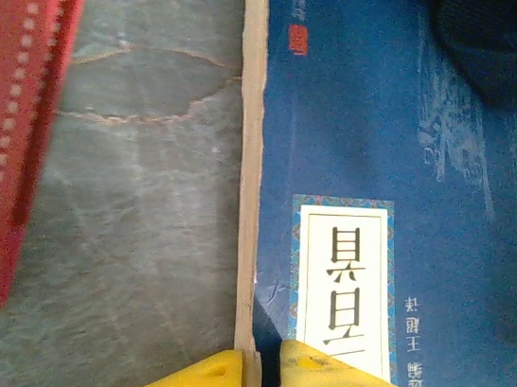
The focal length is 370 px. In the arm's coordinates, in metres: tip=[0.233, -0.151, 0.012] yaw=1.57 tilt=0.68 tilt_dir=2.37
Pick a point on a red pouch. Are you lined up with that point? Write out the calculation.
Red pouch: at (7, 142)
Going straight down, the gripper lands at: (267, 365)
Gap right in the image ≈ -0.053 m
Gap up in the image ≈ 0.050 m
Image right, in the arm's axes = (cos(yaw), sin(yaw)) = (cos(1.57), sin(1.57)) = (0.001, 1.000)
Image up, in the arm's axes = (-sin(yaw), cos(yaw)) = (-1.000, 0.001)
Move = gap right × image right + gap up × image up = -0.053 × (0.001, 1.000) + 0.050 × (-1.000, 0.001) = (-0.050, -0.053) m
Target = tip + move = (0.233, -0.151) + (-0.050, -0.053) = (0.183, -0.204) m
Length of the move = √((-0.050)² + (-0.053)²) = 0.073 m
Lined up (within 0.02 m)? 0.073 ≥ 0.02, so no
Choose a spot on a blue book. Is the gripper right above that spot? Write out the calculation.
Blue book: at (456, 246)
Going straight down, the gripper lands at: (267, 365)
Gap right in the image ≈ 0.072 m
Gap up in the image ≈ 0.028 m
Image right, in the arm's axes = (cos(yaw), sin(yaw)) = (cos(1.57), sin(1.57)) = (0.001, 1.000)
Image up, in the arm's axes = (-sin(yaw), cos(yaw)) = (-1.000, 0.001)
Move = gap right × image right + gap up × image up = 0.072 × (0.001, 1.000) + 0.028 × (-1.000, 0.001) = (-0.028, 0.072) m
Target = tip + move = (0.233, -0.151) + (-0.028, 0.072) = (0.205, -0.079) m
Length of the move = √((-0.028)² + 0.072²) = 0.077 m
Lined up (within 0.02 m)? 0.077 ≥ 0.02, so no
